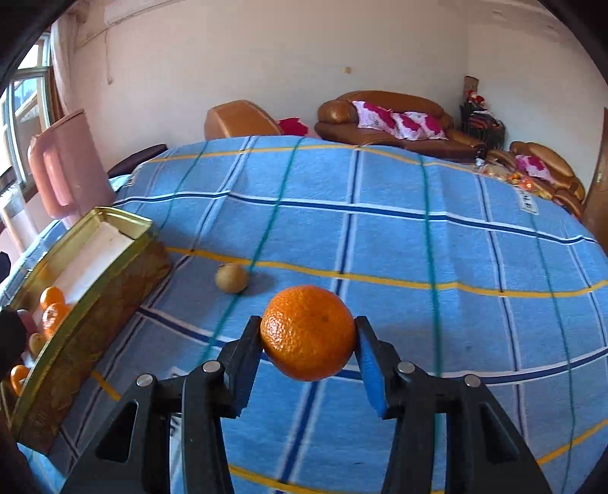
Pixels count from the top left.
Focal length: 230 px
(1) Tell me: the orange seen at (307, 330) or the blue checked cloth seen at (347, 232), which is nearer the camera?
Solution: The orange
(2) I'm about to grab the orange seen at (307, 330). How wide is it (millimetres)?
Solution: Roughly 42 millimetres
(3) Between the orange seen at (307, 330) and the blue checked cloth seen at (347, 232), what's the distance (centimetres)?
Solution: Roughly 13.9 centimetres
